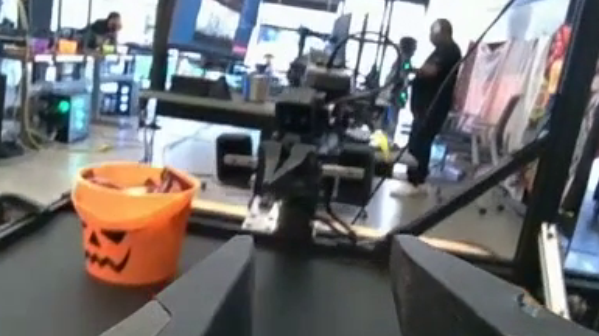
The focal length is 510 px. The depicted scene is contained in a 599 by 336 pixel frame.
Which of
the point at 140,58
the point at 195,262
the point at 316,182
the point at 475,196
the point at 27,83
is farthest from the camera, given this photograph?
the point at 140,58

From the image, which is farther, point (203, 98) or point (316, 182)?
point (203, 98)

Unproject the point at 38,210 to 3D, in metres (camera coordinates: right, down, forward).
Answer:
(-0.373, 0.061, 0.700)

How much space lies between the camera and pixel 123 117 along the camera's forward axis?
5.72 meters

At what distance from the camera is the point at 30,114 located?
181.80 inches

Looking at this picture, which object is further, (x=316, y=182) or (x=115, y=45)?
(x=115, y=45)

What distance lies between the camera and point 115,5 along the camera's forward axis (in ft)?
17.66

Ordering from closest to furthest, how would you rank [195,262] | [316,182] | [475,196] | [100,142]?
[316,182]
[195,262]
[475,196]
[100,142]

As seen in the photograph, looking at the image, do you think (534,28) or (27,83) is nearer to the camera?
(27,83)

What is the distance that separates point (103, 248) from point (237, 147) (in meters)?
0.19

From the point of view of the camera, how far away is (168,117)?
4.603 feet

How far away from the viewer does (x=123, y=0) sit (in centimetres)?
539.7

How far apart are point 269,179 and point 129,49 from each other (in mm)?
5453

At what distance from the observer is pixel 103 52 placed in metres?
5.30

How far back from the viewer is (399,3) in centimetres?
557.7

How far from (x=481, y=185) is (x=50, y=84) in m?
5.02

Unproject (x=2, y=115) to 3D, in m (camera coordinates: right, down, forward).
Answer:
(-2.352, -0.413, 3.877)

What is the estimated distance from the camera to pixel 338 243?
0.78 m

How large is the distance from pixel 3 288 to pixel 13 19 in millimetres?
4893

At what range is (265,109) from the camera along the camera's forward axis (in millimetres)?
1419

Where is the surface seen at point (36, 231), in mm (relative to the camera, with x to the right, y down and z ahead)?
(-369, 88, 687)

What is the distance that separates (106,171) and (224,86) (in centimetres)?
83.7

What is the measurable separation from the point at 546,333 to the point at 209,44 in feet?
5.22
